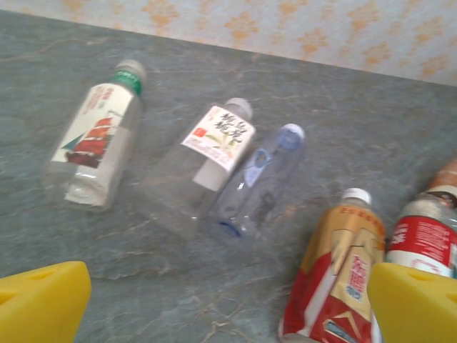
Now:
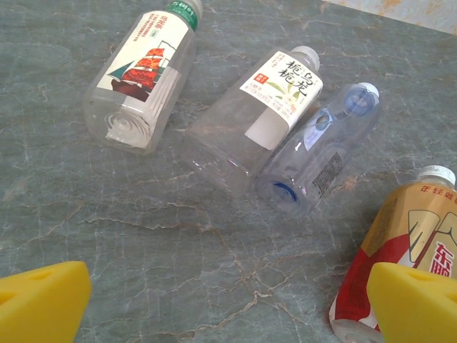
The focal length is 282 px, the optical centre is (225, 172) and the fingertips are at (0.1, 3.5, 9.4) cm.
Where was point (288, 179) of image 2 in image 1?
[228, 218]
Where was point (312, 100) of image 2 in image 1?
[248, 143]
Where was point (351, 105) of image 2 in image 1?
[282, 143]
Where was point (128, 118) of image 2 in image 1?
[83, 183]
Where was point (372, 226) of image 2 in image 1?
[307, 248]
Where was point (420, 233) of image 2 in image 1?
[340, 249]
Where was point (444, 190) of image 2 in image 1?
[357, 210]
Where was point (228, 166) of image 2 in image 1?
[178, 213]
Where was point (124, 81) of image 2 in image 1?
[76, 152]
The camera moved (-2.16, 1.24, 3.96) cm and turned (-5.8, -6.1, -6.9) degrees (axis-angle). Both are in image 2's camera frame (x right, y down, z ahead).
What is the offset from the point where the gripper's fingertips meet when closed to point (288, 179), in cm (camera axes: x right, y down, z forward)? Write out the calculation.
In image 1: (228, 218)
Lens distortion: small
With the camera's turn undone = (228, 218) rotated by (5.8, 6.1, 6.9) degrees = (254, 191)
Disparity in x = 254 - 288 = -34 px
Pixels from centre = 254 - 225 = 29 px
Depth = (focal length * move right - pixels from centre * move ahead) / disparity = (282 * (-2.16) - 29 * 3.96) / (-34) = (-609.12 - 114.84) / (-34) = -723.96 / (-34) = 21.3 cm
Right of the camera = (x - centre x) * depth / focal length = (288 - 225) * 21.3 / 282 = 4.8 cm
Down from the camera = (y - centre y) * depth / focal length = (179 - 172) * 21.3 / 282 = 0.5 cm
From the fingertips = (right, down, depth) - fingertips = (4.8, 0.5, 21.3) - (0.1, 3.5, 9.4) = (4.7, -3.0, 11.9) cm
Would closing now pinch that exact spot? no
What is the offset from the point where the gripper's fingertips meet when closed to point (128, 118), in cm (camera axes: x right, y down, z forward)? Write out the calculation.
In image 1: (83, 183)
Lens distortion: small
With the camera's turn undone = (83, 183) rotated by (5.8, 6.1, 6.9) degrees = (120, 140)
Disparity in y = 140 - 118 = 22 px
Pixels from centre = 140 - 172 = -32 px
Depth = (focal length * move down - pixels from centre * move ahead) / disparity = (282 * 1.24 - (-32) * 3.96) / 22 = (349.68 - (-126.72)) / 22 = 476.4 / 22 = 21.7 cm
Right of the camera = (x - centre x) * depth / focal length = (128 - 225) * 21.7 / 282 = -7.5 cm
Down from the camera = (y - centre y) * depth / focal length = (118 - 172) * 21.7 / 282 = -4.2 cm
From the fingertips = (right, down, depth) - fingertips = (-7.5, -4.2, 21.7) - (0.1, 3.5, 9.4) = (-7.6, -7.7, 12.3) cm
Would closing now pinch that exact spot? no
